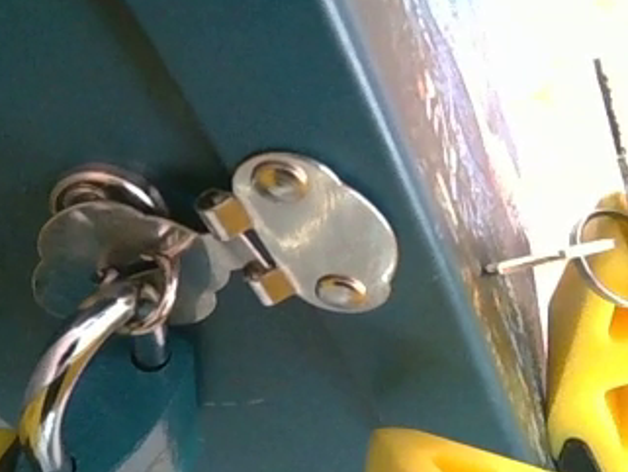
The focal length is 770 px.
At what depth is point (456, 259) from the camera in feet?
0.26

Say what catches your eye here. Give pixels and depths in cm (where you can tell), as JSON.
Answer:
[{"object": "silver shackle", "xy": [53, 394], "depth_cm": 7.0}, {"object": "silver metal hasp", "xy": [306, 228], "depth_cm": 7.1}, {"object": "pale metal key", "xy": [546, 259]}]

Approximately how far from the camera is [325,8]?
56 mm

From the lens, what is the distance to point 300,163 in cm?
6.5

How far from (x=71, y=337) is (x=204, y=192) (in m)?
0.02

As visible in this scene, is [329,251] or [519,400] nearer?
[329,251]

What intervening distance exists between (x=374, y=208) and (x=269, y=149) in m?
0.01

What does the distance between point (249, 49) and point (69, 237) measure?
0.03m

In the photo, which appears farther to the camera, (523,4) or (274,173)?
(523,4)

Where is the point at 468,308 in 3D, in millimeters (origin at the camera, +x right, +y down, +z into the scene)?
(15, 7, 81)

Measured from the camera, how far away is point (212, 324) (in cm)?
8.8

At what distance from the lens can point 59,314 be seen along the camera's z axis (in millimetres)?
85

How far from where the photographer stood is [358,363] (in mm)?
88

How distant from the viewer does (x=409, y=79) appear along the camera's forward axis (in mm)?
74

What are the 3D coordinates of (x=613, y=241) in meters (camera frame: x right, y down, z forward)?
(0.043, 0.001, 0.120)

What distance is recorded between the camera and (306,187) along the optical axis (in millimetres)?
67

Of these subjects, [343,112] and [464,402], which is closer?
[343,112]

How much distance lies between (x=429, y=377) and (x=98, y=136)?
0.04m
